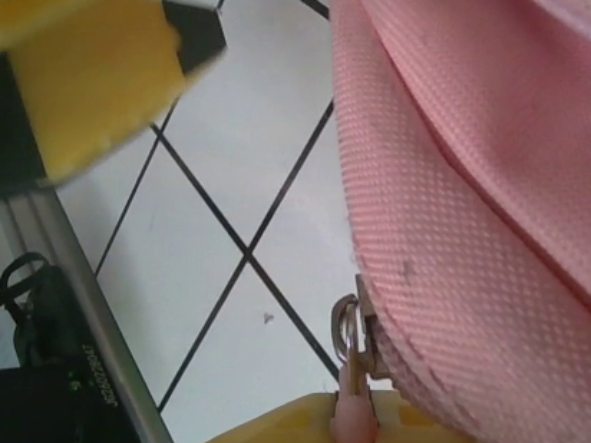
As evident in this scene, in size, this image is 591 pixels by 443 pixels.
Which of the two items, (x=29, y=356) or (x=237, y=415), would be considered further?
(x=29, y=356)

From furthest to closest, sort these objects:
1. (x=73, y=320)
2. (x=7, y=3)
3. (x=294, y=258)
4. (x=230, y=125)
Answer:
(x=73, y=320), (x=230, y=125), (x=294, y=258), (x=7, y=3)

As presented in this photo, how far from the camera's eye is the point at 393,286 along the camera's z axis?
0.268ft

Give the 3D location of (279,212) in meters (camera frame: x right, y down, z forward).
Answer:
(-0.006, -0.004, 0.233)

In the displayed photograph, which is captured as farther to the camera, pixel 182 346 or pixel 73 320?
pixel 73 320

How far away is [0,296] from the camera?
353mm

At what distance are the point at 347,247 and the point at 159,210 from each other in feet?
0.43

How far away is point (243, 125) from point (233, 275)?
67mm

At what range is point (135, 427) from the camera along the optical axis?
291 mm

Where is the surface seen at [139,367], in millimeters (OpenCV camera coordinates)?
(-80, 75, 298)

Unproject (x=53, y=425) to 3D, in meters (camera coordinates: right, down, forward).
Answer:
(-0.122, 0.103, 0.297)

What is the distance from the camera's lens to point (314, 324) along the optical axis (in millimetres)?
212

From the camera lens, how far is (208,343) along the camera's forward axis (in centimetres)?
25.8

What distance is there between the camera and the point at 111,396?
1.002 ft

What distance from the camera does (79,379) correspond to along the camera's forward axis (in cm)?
31.7

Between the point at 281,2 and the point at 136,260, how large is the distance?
0.15 m

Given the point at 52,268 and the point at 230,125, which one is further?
the point at 52,268

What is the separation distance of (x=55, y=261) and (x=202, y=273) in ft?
0.54

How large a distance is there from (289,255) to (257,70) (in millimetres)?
85

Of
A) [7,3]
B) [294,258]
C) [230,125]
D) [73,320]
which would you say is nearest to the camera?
[7,3]

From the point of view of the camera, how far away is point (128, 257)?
318 mm

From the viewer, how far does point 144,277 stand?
30.4 cm
